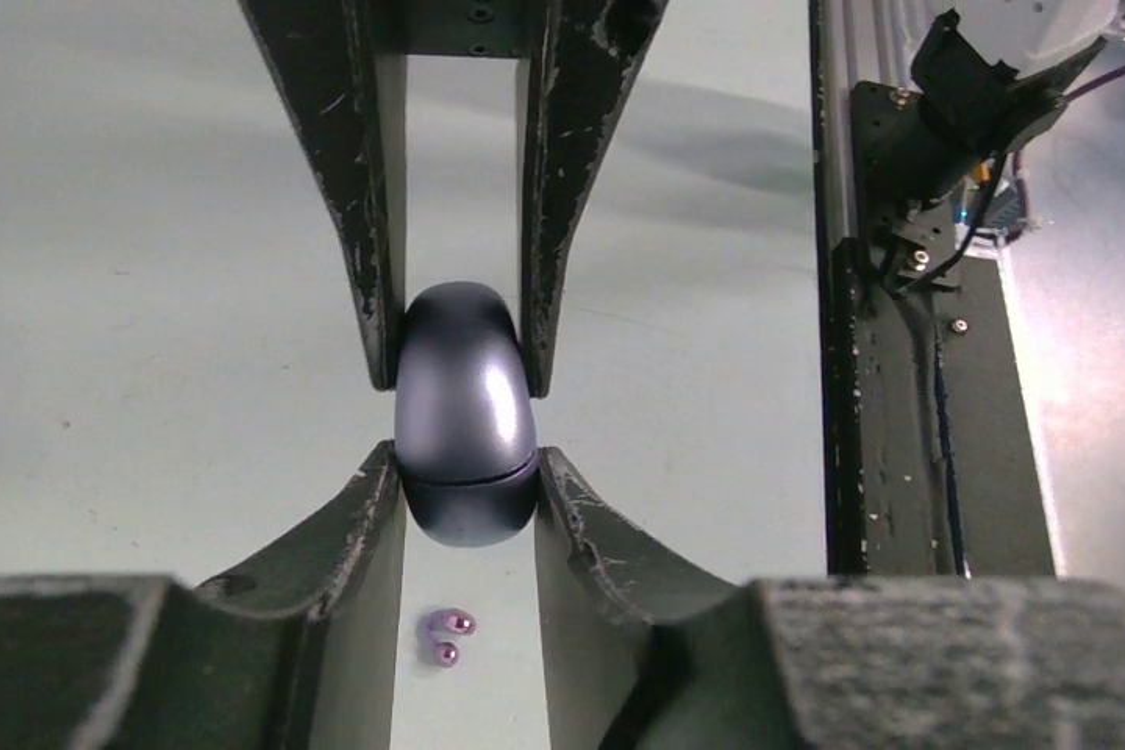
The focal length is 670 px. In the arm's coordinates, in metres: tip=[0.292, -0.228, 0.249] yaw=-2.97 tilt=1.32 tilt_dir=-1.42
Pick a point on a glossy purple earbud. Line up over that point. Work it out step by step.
Glossy purple earbud: at (444, 621)
Going straight down, the gripper lands at: (477, 461)
Gap right in the picture ≈ -0.002 m
Gap up in the picture ≈ -0.010 m
Picture right, in the arm's axes = (cos(yaw), sin(yaw)) = (cos(-2.97), sin(-2.97)) = (-0.985, -0.171)
Picture up, in the arm's axes = (-sin(yaw), cos(yaw)) = (0.171, -0.985)
Move = gap right × picture right + gap up × picture up = -0.002 × (-0.985, -0.171) + (-0.010) × (0.171, -0.985) = (0.000, 0.010) m
Goal = tip + move = (0.292, -0.228) + (0.000, 0.010) = (0.292, -0.218) m
Distance to move = √(0.000² + 0.010²) = 0.010 m
Lined up already (within 0.02 m)? 0.010 < 0.02, so yes
